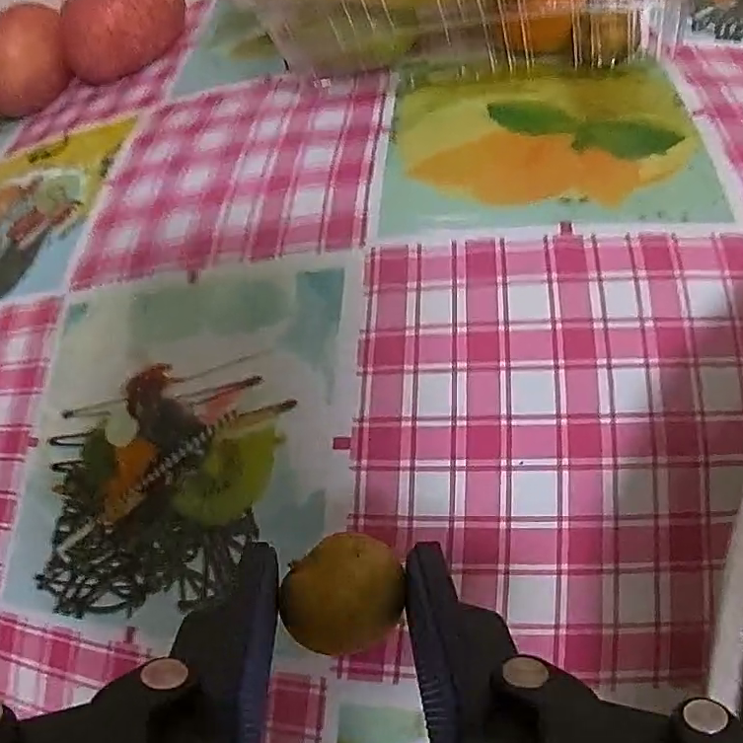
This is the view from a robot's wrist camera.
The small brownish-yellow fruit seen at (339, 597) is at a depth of twelve centimetres.
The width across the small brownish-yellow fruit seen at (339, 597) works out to three centimetres.
